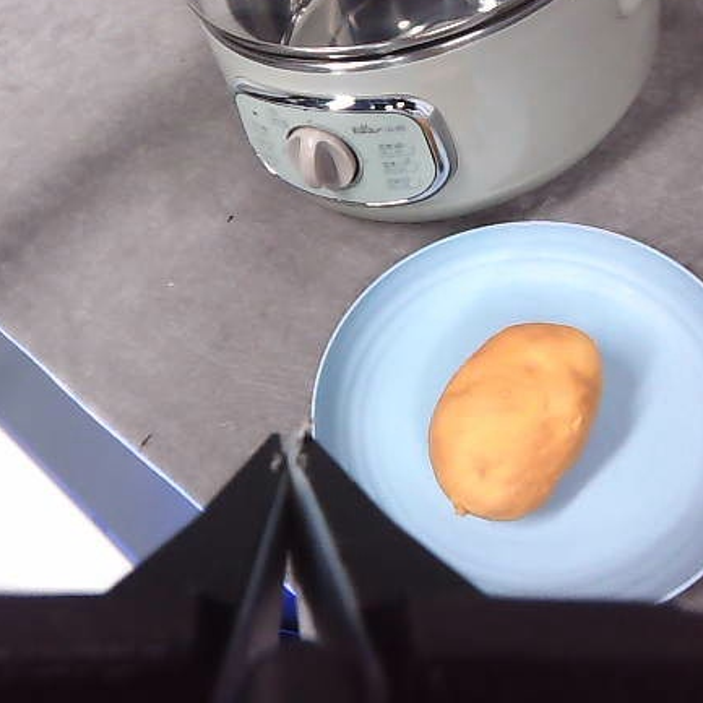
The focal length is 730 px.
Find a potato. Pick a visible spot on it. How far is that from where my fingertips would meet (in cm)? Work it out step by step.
Where the fingertips would meet: pixel (289, 452), depth ~ 13.4 cm
Potato: pixel (513, 414), depth ~ 30.2 cm
Forward = object depth - fingertip depth = 30.2 - 13.4 = 16.8 cm
Right of the fingertips ~ 9.2 cm
Down from the fingertips ~ 1.7 cm
Total distance = sqrt(forward**2 + right**2 + down**2) = sqrt(16.8**2 + 9.2**2 + 1.7**2) = 19.2 cm
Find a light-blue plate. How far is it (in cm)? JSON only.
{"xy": [658, 495], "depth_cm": 32.0}
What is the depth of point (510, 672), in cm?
5.4
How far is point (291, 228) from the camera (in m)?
0.47
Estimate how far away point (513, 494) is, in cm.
30.3
